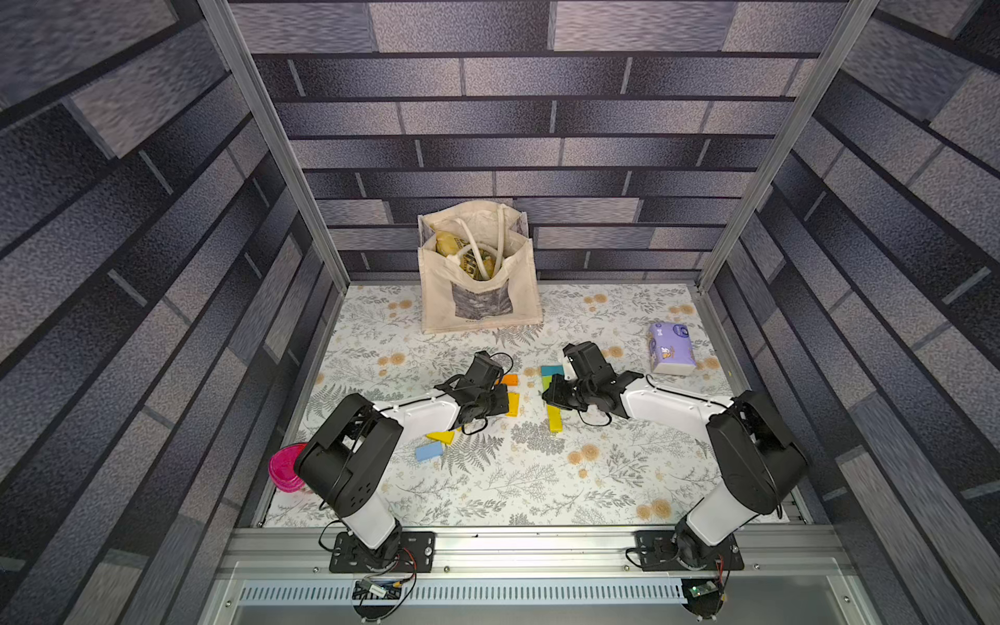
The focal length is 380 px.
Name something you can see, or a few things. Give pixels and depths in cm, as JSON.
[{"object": "beige canvas tote bag", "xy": [477, 259], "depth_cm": 97.5}]
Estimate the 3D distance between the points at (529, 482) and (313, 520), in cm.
46.5
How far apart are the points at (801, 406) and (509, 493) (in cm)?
69.4
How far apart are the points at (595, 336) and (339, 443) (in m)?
0.780
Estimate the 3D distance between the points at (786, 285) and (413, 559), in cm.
103.6
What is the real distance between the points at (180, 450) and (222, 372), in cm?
15.3
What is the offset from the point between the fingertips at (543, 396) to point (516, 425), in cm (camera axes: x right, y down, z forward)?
-6.4, 7.4, 1.0
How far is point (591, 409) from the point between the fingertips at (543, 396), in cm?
14.0
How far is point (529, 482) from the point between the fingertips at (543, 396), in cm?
19.4
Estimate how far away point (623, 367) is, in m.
1.039
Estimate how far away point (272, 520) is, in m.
0.796
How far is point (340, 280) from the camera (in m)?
1.238
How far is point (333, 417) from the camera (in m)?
0.495
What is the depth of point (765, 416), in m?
0.485
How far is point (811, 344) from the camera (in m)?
0.832
